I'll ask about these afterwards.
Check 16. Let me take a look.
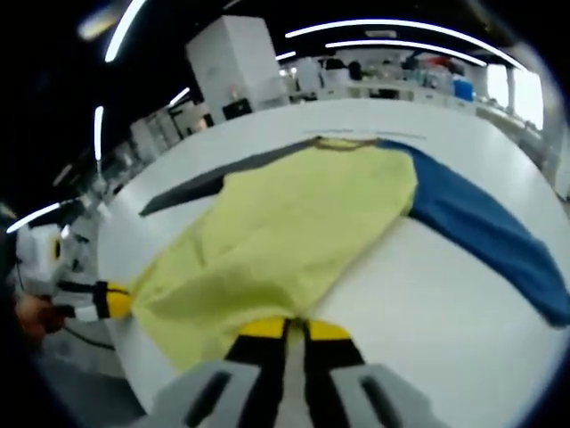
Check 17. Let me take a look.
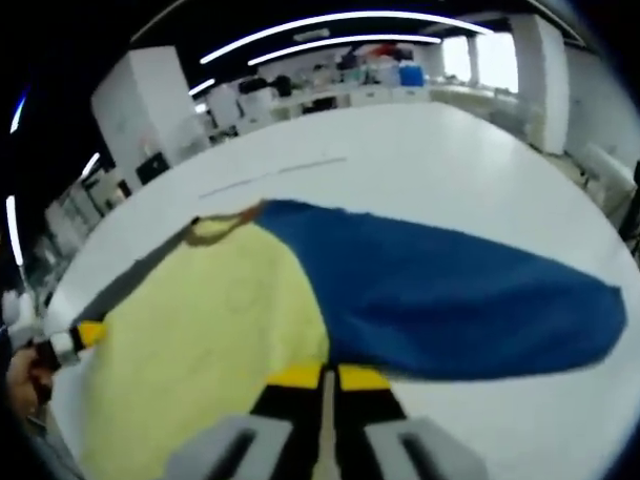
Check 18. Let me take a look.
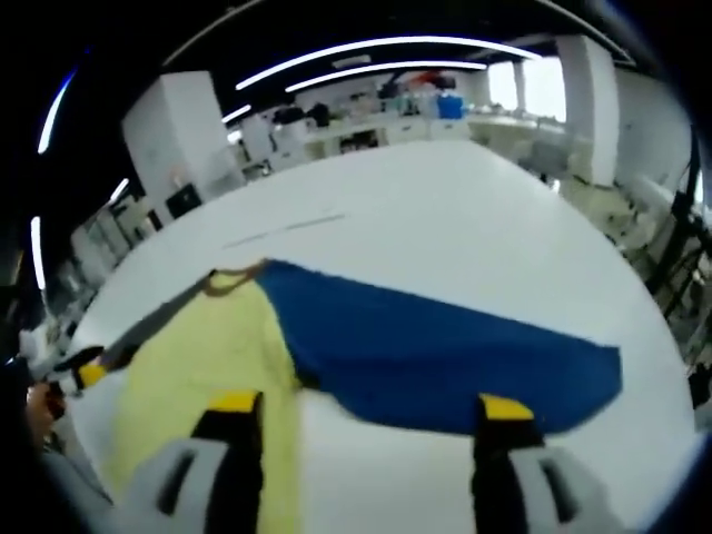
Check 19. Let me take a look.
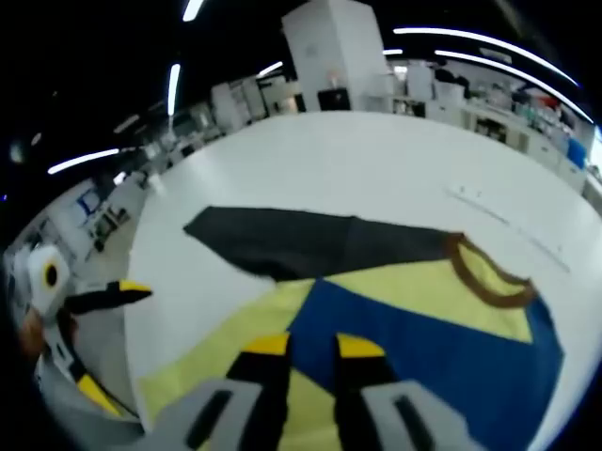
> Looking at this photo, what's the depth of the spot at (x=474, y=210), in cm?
22.6 centimetres.
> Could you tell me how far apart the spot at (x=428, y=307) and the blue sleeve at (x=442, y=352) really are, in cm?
4.7 centimetres.
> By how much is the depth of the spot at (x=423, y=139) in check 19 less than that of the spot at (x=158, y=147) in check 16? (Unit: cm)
374.6 centimetres.
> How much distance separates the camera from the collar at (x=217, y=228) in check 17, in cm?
27.2 centimetres.
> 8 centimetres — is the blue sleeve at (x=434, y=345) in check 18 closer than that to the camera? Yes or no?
No.
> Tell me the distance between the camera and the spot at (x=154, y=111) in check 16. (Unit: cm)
365.8 centimetres.
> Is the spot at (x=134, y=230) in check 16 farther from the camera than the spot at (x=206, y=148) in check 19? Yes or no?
No.
